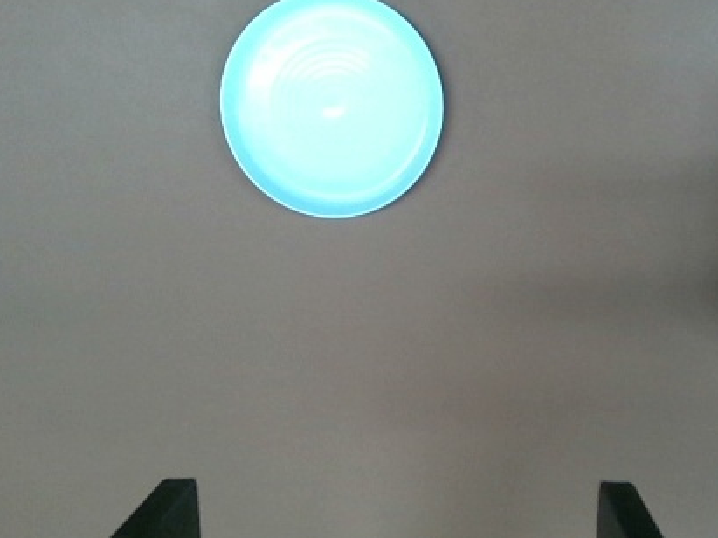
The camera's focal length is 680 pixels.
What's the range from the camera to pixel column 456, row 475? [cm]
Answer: about 65.1 centimeters
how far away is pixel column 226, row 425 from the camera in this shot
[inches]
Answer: about 26.4 inches
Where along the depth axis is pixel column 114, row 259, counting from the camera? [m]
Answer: about 0.646 meters
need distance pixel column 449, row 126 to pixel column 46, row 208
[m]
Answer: about 0.370 meters
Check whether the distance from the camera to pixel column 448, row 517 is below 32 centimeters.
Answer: no
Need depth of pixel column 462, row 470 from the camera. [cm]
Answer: about 64.9 centimeters
